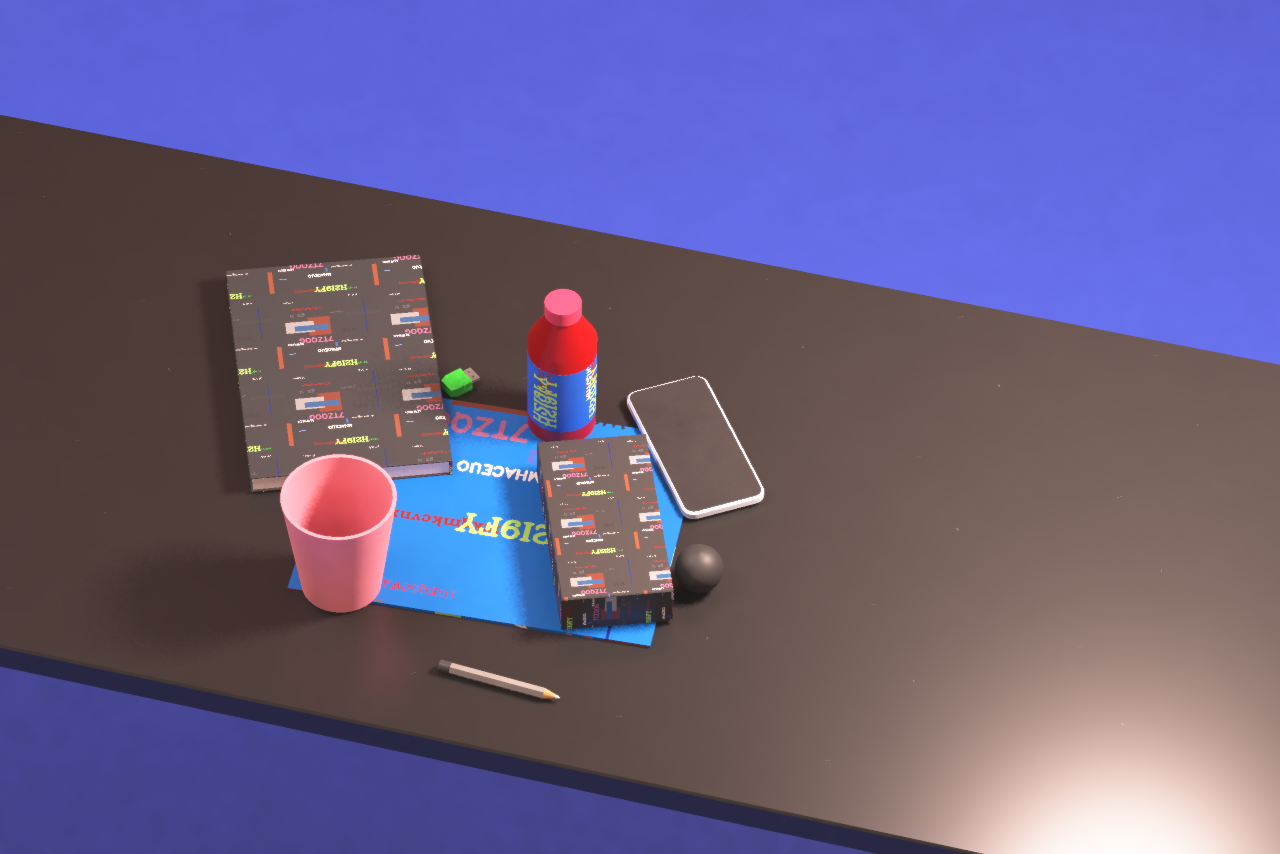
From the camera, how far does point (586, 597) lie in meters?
3.975

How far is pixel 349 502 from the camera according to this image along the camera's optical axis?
401.3 centimetres

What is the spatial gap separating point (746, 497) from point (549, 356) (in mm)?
198

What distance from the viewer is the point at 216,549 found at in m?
4.055

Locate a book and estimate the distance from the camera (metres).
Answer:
(338, 368), 4.171 metres

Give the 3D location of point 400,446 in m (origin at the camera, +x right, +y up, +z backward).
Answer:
(-0.196, -0.016, -4.111)

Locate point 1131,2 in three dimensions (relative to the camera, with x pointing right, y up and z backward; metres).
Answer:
(0.546, 0.472, -5.570)

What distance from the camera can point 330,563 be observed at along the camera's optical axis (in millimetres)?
3952

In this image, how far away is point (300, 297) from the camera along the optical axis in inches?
166.41

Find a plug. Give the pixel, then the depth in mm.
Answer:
(459, 382), 4175 mm

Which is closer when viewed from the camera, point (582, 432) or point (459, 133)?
point (582, 432)

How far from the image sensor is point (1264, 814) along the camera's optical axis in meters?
3.888

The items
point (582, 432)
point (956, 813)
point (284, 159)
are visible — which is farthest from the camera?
point (284, 159)

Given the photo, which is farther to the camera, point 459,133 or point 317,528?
point 459,133

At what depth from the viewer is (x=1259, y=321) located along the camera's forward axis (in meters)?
5.231

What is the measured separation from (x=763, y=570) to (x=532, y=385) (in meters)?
0.247

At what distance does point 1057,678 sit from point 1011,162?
4.894 feet

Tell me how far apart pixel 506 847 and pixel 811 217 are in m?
0.912

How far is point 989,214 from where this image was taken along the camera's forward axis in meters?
5.333
